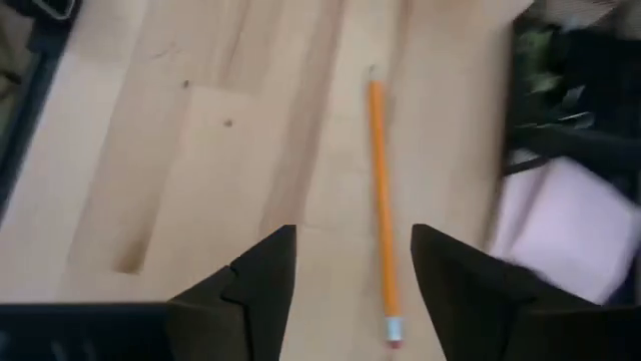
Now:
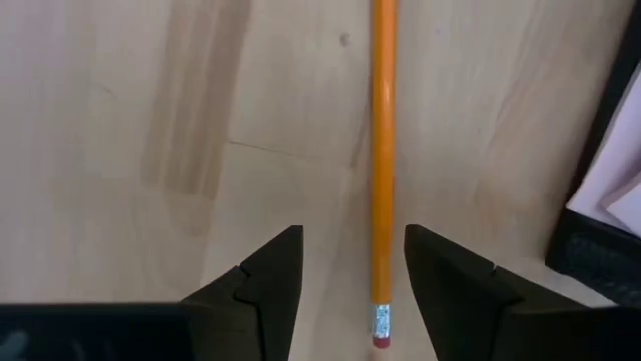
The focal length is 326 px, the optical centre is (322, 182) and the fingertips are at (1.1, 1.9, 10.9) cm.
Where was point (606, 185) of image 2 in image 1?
[508, 238]
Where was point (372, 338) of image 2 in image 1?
[387, 342]
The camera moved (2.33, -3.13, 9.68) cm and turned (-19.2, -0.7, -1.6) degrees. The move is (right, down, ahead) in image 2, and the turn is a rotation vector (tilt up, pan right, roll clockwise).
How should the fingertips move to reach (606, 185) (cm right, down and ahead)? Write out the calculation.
In image 1: (508, 238)
Lens distortion: small
With the camera's turn undone = (508, 238) rotated by (19.2, 0.7, 1.6) degrees = (513, 133)
Disparity in x = 513 - 606 = -93 px
Pixels from centre = 513 - 322 = 191 px
Depth = (focal length * move right - pixels from centre * move ahead) / disparity = (326 * 2.33 - 191 * 9.68) / (-93) = (759.58 - 1848.88) / (-93) = -1089.3 / (-93) = 11.7 cm
Right of the camera = (x - centre x) * depth / focal length = (606 - 322) * 11.7 / 326 = 10.2 cm
Down from the camera = (y - centre y) * depth / focal length = (185 - 182) * 11.7 / 326 = 0.1 cm
Offset = (right, down, depth) - fingertips = (10.2, 0.1, 11.7) - (1.1, 1.9, 10.9) = (9.1, -1.8, 0.8) cm
Would the fingertips close on that exact spot? no
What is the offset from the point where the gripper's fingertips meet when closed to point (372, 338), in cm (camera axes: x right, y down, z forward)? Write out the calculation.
In image 1: (387, 342)
Lens distortion: small
With the camera's turn undone = (387, 342) rotated by (19.2, 0.7, 1.6) degrees = (382, 223)
Disparity in y = 223 - 338 = -115 px
Pixels from centre = 223 - 182 = 41 px
Depth = (focal length * move down - pixels from centre * move ahead) / disparity = (326 * (-3.13) - 41 * 9.68) / (-115) = (-1020.38 - 396.88) / (-115) = -1417.26 / (-115) = 12.3 cm
Right of the camera = (x - centre x) * depth / focal length = (372 - 322) * 12.3 / 326 = 1.9 cm
Down from the camera = (y - centre y) * depth / focal length = (338 - 182) * 12.3 / 326 = 5.9 cm
Offset = (right, down, depth) - fingertips = (1.9, 5.9, 12.3) - (1.1, 1.9, 10.9) = (0.8, 4.0, 1.4) cm
Would the fingertips close on that exact spot? no
